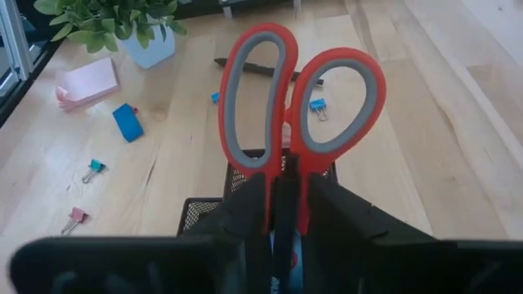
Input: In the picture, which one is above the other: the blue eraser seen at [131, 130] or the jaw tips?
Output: The blue eraser seen at [131, 130] appears above the jaw tips in the picture.
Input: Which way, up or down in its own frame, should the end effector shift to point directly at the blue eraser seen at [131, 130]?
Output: It's down.
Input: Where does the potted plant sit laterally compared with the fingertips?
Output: Around 18.7 cm left.
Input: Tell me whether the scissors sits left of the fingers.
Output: Nope
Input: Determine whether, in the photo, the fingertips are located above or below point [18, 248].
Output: The fingertips appear above point [18, 248] in the photo.
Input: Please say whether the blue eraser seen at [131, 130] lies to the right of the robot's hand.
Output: Nope
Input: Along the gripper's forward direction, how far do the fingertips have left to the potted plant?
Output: Roughly 21.7 cm.
